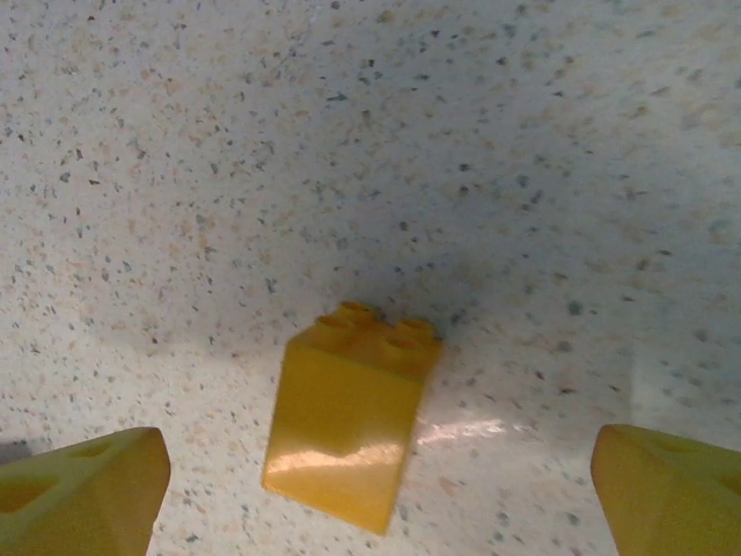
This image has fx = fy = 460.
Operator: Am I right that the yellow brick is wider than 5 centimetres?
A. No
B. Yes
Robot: A
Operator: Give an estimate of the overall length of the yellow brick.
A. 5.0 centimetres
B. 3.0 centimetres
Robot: A
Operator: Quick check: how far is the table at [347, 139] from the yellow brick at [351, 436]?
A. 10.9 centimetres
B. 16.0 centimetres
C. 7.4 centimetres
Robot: C
